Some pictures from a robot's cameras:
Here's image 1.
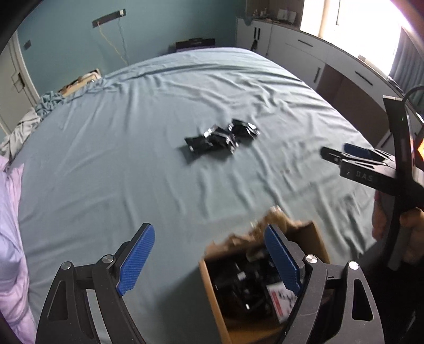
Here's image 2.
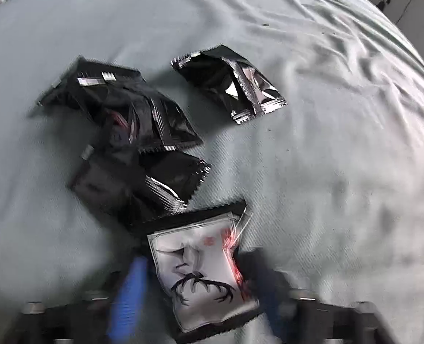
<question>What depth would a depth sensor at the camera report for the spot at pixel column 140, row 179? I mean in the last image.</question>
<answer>0.092 m.</answer>
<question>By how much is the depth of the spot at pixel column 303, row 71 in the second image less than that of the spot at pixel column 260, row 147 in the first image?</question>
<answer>0.203 m.</answer>
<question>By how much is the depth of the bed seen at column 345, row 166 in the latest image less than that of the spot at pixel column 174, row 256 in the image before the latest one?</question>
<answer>0.120 m.</answer>
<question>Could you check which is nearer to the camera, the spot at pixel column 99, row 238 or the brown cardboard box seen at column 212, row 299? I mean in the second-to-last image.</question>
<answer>The brown cardboard box seen at column 212, row 299.</answer>
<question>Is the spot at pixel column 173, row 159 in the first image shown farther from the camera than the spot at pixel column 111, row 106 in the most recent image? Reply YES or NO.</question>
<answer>YES.</answer>
